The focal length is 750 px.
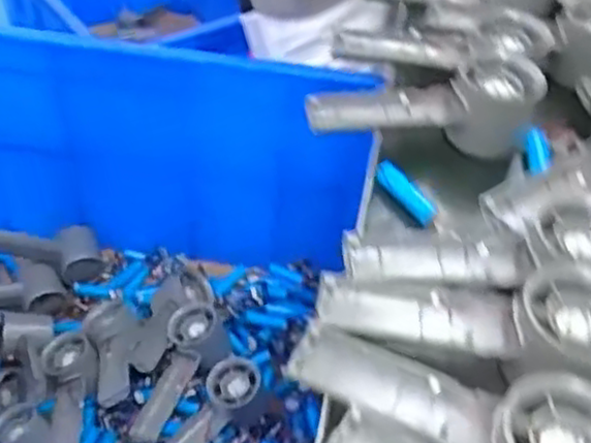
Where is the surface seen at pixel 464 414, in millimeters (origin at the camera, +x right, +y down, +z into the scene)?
(82, 94, 367)

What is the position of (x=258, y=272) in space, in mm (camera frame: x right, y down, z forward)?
(-44, 61, 909)

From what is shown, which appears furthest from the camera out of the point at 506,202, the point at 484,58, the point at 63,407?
the point at 63,407

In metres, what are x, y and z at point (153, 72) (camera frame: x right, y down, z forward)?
(-0.144, -0.150, 0.760)

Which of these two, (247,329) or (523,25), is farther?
(247,329)

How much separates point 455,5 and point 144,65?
12.28 inches

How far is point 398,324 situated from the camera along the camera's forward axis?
1.292 feet

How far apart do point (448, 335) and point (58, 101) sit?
54.9 cm

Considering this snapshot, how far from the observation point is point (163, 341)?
792 mm

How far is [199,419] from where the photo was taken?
0.790 meters

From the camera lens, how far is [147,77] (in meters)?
0.768

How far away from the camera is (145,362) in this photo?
780 millimetres

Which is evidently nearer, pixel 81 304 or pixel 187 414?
pixel 187 414

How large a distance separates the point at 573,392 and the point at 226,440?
513 millimetres

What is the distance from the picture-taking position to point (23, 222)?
93.1 centimetres

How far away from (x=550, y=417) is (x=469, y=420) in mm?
40

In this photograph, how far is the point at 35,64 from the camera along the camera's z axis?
756 millimetres

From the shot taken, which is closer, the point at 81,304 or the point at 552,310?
the point at 552,310

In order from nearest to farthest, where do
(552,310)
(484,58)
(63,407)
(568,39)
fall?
(552,310) < (484,58) < (568,39) < (63,407)

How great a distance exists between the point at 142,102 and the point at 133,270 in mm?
230

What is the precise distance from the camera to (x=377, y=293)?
41.1 centimetres

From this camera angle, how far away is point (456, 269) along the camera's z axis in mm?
432

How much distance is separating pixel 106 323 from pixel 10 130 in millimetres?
235
